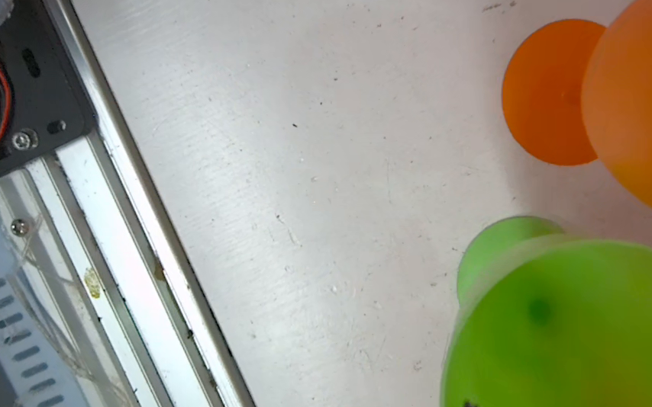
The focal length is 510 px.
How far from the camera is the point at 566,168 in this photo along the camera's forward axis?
282 millimetres

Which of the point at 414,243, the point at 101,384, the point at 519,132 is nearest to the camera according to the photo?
the point at 519,132

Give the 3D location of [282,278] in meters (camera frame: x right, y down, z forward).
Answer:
(-0.025, 0.040, 0.312)

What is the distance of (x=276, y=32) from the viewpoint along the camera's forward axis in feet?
0.926

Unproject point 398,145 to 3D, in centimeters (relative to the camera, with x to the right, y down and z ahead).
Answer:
(4.2, -3.2, 28.9)

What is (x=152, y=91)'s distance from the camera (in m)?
0.296

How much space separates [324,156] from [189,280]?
108mm

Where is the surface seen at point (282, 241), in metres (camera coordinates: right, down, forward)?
(-0.025, 0.019, 0.307)

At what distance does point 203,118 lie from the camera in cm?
29.7

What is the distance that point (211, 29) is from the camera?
0.937 ft

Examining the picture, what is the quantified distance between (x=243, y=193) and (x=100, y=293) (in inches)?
4.17

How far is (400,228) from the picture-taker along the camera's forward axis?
0.299m

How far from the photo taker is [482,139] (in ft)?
0.930

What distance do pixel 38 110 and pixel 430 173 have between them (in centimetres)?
22.2

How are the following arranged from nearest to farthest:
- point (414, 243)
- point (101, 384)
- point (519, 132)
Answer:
point (519, 132), point (414, 243), point (101, 384)

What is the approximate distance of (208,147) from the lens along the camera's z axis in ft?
0.984

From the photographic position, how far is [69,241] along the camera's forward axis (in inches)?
12.62

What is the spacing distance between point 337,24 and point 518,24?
0.328ft

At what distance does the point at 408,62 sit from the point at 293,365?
18.3cm

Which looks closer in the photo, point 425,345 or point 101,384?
point 425,345

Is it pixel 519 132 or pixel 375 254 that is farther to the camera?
pixel 375 254

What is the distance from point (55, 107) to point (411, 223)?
0.209 meters

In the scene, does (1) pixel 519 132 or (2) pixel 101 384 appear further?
(2) pixel 101 384
